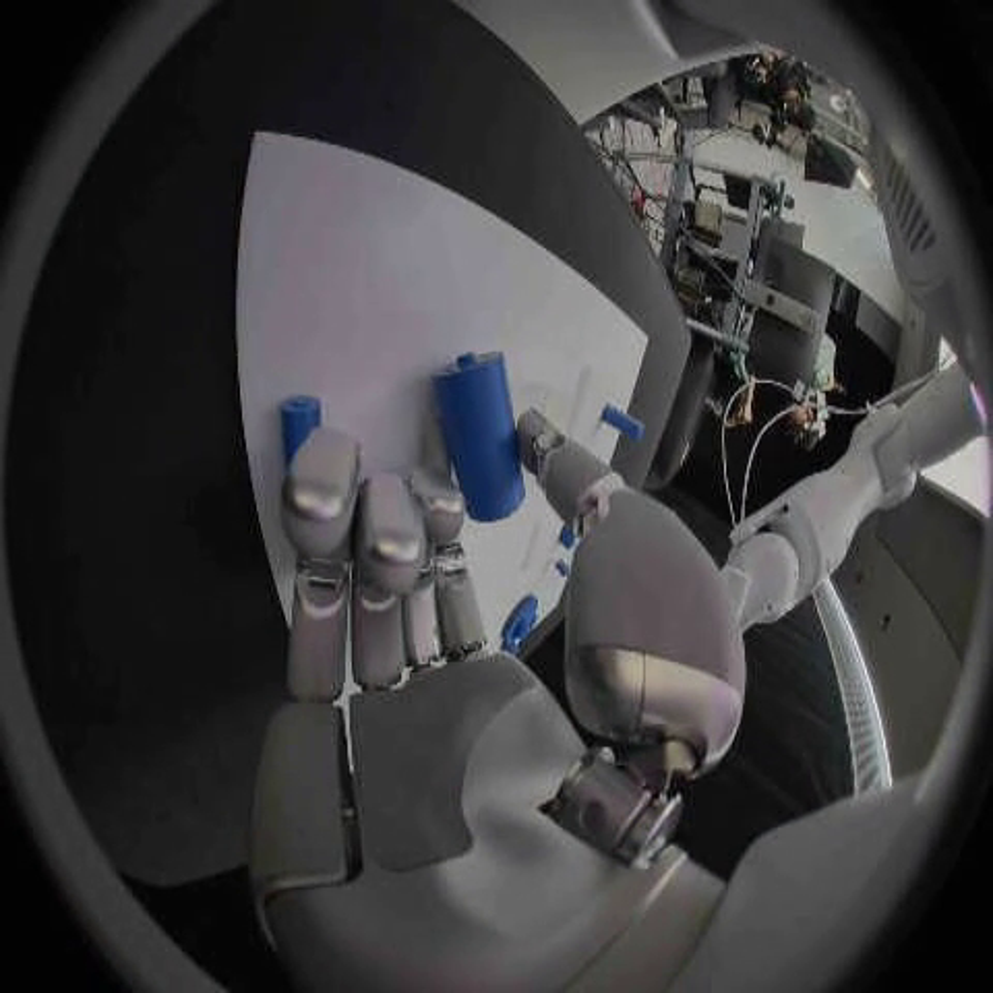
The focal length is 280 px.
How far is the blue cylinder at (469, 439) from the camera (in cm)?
12.6
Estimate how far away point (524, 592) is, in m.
0.318
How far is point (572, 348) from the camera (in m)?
0.186
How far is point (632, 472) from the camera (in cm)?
49.8
